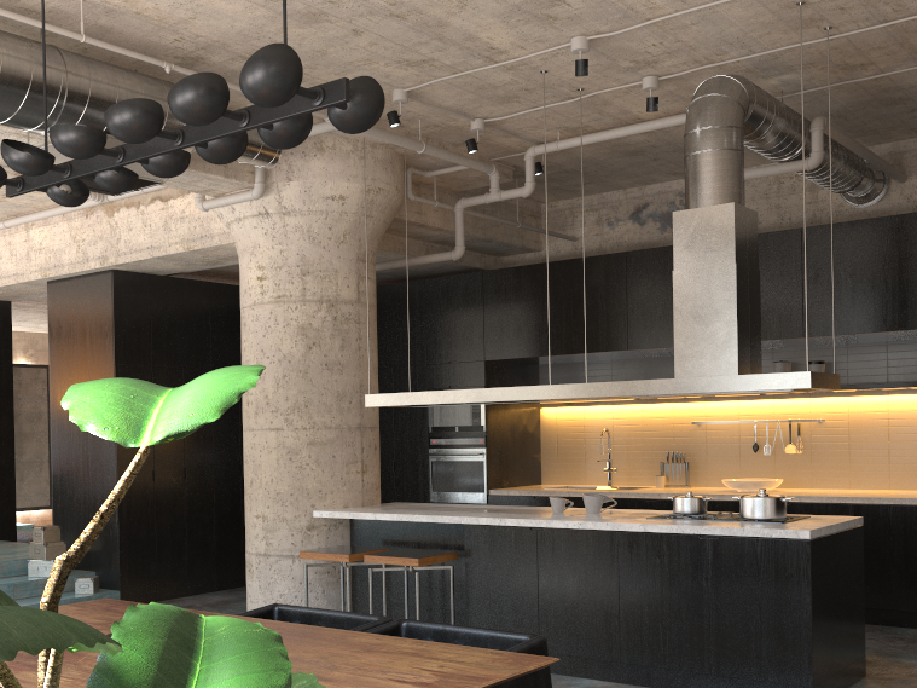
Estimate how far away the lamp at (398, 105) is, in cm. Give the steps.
Opposite edges: (401, 89), (392, 128)
True size ≈ 27.1 cm
Apparent size = √((401 − 392)² + (128 − 89)²) = 40 px
Focal length ≈ 1070 px
Distance from the camera = focal length × true size ÷ apparent size = 1070 × 27.1 ÷ 40 = 724.9 cm
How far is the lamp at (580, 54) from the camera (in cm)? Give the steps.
Opposite edges: (580, 36), (580, 78)
True size ≈ 24.5 cm
Apparent size = 78 − 36 = 42 px
Distance from the camera = focal length × true size ÷ apparent size = 1070 × 24.5 ÷ 42 = 624.2 cm
